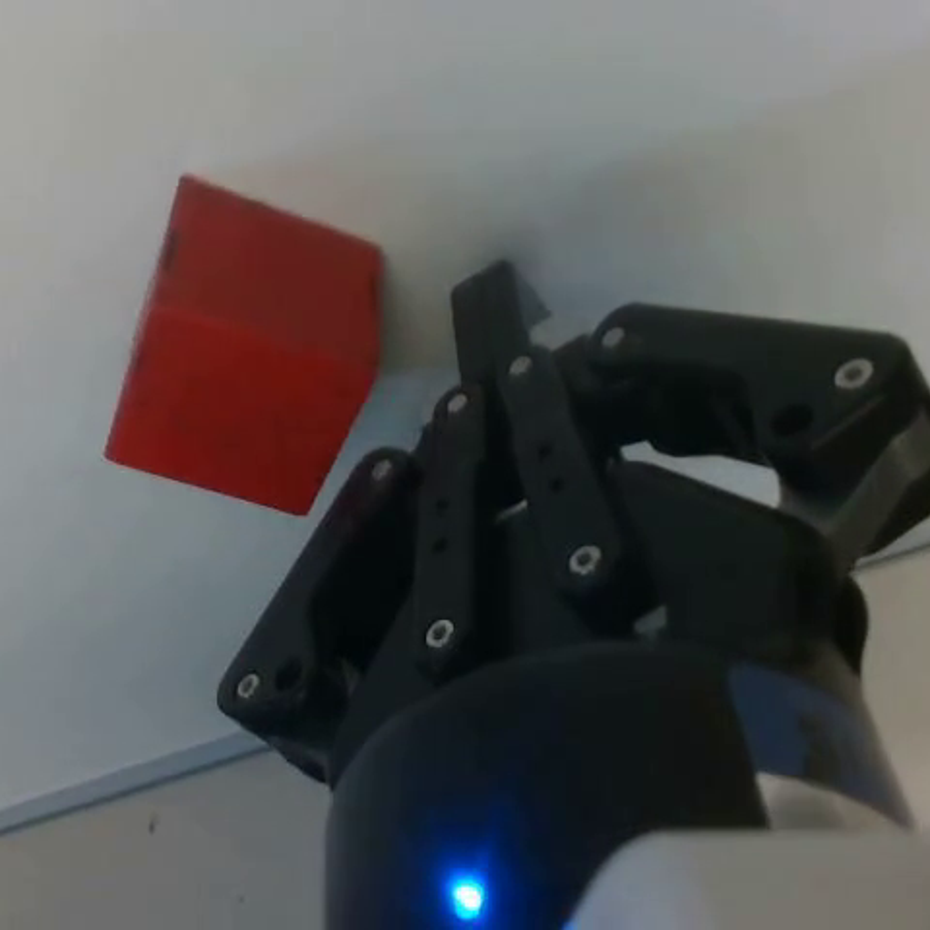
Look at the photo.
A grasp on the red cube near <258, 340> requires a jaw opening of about 5 centimetres.
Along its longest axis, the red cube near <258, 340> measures 7 centimetres.
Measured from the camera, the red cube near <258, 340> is 23 centimetres away.
